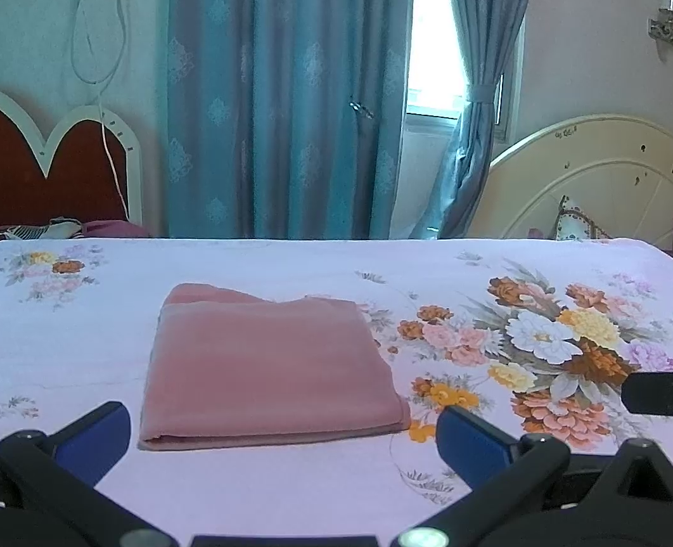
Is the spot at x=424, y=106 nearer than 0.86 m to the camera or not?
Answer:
No.
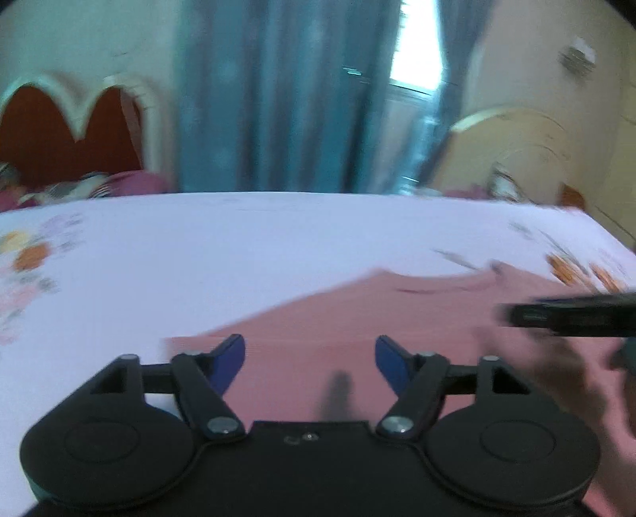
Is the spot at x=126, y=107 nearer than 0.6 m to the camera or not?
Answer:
No.
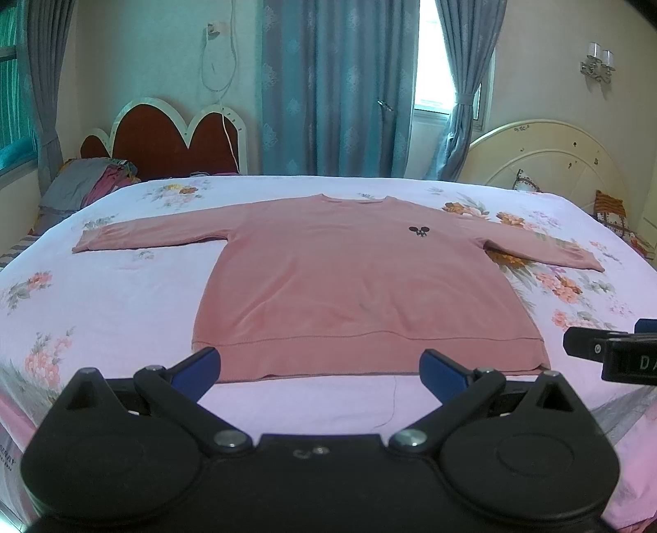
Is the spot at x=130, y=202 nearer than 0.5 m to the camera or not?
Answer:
No.
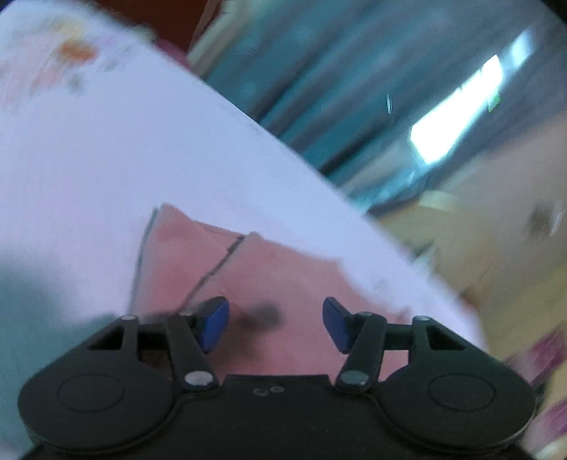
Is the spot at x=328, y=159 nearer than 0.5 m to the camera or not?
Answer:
No.
